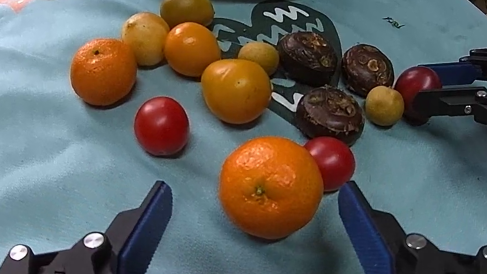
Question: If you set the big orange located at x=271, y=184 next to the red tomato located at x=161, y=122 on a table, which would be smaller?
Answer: red tomato

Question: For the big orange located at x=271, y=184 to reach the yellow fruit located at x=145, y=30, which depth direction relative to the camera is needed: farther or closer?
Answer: farther

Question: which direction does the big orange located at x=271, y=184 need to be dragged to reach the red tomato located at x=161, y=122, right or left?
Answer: left

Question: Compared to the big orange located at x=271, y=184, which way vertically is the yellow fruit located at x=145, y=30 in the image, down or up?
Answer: up

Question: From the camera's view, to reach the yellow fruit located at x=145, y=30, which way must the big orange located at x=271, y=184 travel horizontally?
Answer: left

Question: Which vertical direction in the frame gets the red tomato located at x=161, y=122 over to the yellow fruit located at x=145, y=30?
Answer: up

